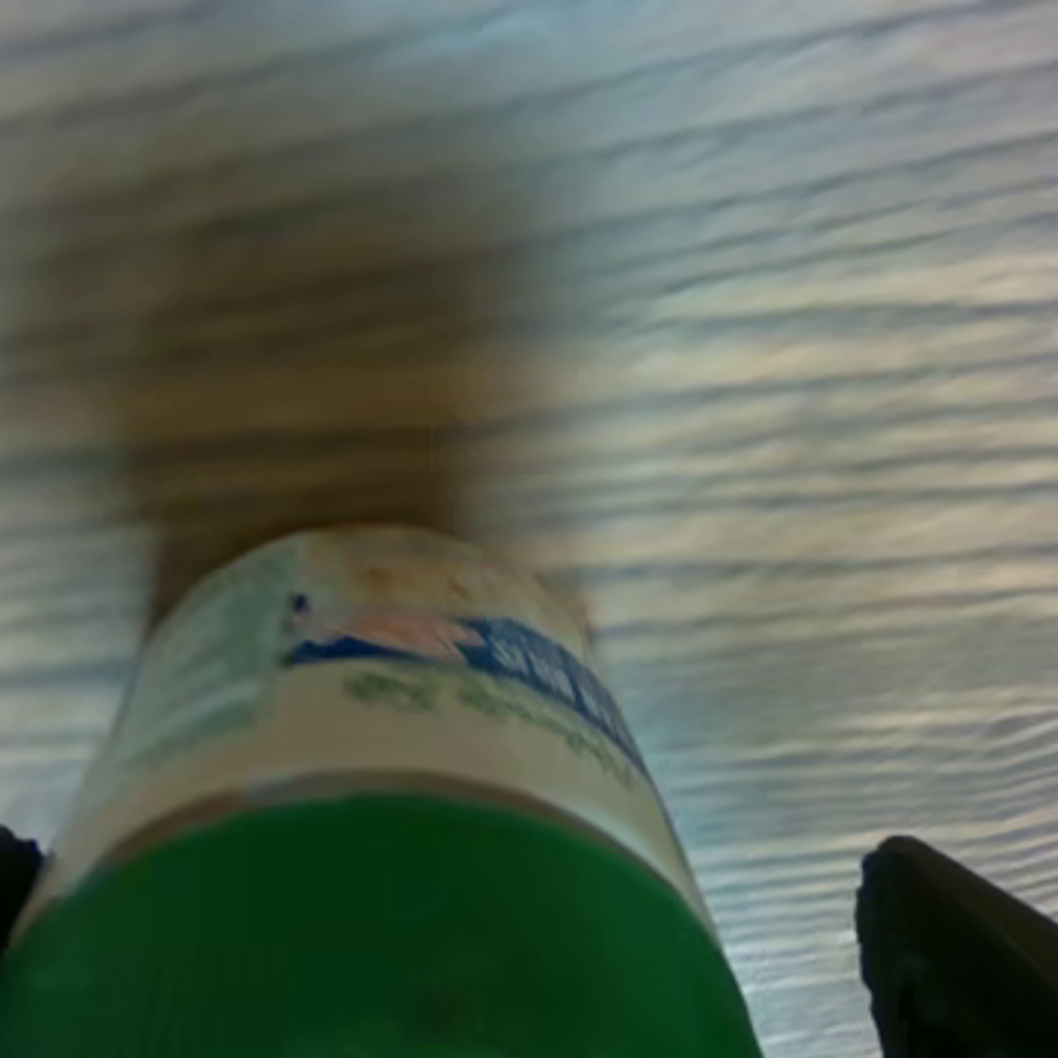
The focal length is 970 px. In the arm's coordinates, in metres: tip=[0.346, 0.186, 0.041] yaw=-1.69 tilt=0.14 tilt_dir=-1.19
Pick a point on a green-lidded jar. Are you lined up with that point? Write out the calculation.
Green-lidded jar: at (368, 884)
Where the gripper would land: (435, 662)
Offset right in the image ≈ -0.009 m
Offset up in the image ≈ 0.019 m (measured in the arm's xy plane; from this camera angle, the point appears below the landing spot)
Image right, in the arm's axes = (cos(yaw), sin(yaw)) = (cos(-1.69), sin(-1.69)) = (-0.119, -0.993)
Image up, in the arm's axes = (-sin(yaw), cos(yaw)) = (0.993, -0.119)
Move = offset right * image right + offset up * image up = -0.009 * (-0.119, -0.993) + 0.019 * (0.993, -0.119) = (0.020, 0.007) m
Goal = tip + move = (0.346, 0.186) + (0.020, 0.007) = (0.366, 0.193) m
Length of the move = sqrt(0.020^2 + 0.007^2) = 0.021 m
Lined up (within 0.02 m)? 0.021 >= 0.02, so no
